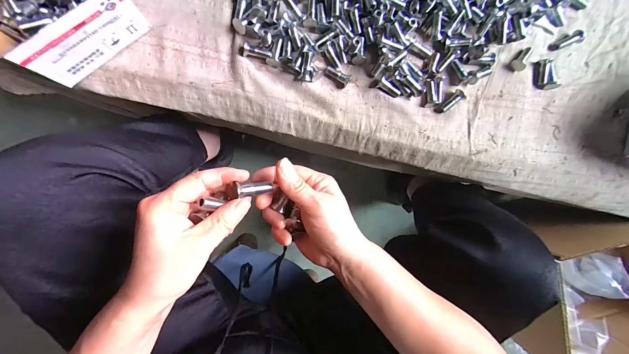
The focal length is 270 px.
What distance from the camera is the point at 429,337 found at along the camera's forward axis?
0.791ft

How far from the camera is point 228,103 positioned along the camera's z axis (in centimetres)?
36.6

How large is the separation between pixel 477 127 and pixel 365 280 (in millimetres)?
296

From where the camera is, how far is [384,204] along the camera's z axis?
2.260 feet

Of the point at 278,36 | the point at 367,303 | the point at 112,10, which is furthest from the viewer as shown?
the point at 278,36

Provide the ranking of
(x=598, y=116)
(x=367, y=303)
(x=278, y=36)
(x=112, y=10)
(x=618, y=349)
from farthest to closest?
(x=618, y=349) > (x=598, y=116) > (x=278, y=36) > (x=112, y=10) > (x=367, y=303)

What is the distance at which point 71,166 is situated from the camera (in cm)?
24.3

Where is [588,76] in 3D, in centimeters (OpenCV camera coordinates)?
(42.4, -15.5, 41.9)

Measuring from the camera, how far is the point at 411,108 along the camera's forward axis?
1.265 feet

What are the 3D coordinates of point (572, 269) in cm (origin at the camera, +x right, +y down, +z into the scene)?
(56.6, 20.4, 59.6)

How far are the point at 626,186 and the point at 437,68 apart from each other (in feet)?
1.16

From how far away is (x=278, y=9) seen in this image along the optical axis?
36.5 cm

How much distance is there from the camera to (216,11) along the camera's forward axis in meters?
0.36

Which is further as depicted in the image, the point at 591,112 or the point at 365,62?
the point at 591,112

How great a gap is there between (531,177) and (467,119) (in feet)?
0.48

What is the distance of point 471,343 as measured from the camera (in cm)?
24.5

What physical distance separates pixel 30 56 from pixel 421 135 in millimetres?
458

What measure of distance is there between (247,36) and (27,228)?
309mm

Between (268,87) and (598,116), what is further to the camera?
(598,116)

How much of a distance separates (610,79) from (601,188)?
0.17m

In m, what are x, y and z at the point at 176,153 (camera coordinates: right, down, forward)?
(-0.201, -0.034, 0.395)

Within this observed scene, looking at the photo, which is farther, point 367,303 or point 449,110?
point 449,110

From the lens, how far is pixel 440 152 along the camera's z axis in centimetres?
39.8
